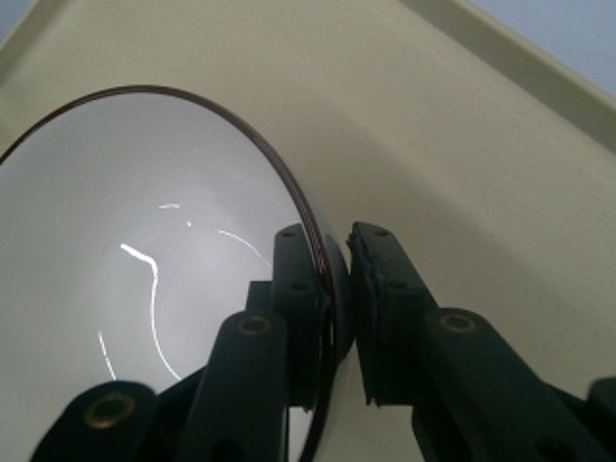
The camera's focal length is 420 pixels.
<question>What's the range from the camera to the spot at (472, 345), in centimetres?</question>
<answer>Roughly 6.2 centimetres</answer>
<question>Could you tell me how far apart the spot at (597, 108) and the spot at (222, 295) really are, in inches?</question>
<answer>Roughly 5.3 inches</answer>
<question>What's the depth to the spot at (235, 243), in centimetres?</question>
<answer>Roughly 12.7 centimetres</answer>
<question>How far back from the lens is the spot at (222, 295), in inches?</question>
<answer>Roughly 5.3 inches</answer>
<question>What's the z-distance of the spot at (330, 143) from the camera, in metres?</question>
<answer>Roughly 0.169 metres</answer>
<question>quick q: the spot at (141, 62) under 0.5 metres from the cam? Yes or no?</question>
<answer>Yes</answer>
